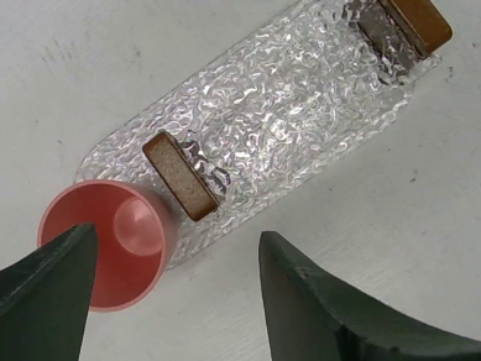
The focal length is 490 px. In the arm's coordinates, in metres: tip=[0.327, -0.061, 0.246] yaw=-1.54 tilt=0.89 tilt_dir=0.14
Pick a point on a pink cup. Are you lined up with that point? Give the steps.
Pink cup: pixel (135, 224)
Spot straight below the gripper: (229, 205)
Gap right in the picture ≈ -0.075 m
Gap up in the picture ≈ -0.016 m
Picture right, in the arm's axes = (cos(yaw), sin(yaw)) = (cos(-1.54), sin(-1.54)) = (0.031, -1.000)
Picture up, in the arm's axes = (-sin(yaw), cos(yaw)) = (1.000, 0.031)
Move = gap right · picture right + gap up · picture up = -0.075 · (0.031, -1.000) + (-0.016) · (1.000, 0.031) = (-0.018, 0.075) m
Target = tip + move = (0.327, -0.061) + (-0.018, 0.075) = (0.309, 0.014) m
Length of the move = √((-0.018)² + 0.075²) = 0.077 m
Lined up (within 0.02 m)? 0.077 ≥ 0.02, so no
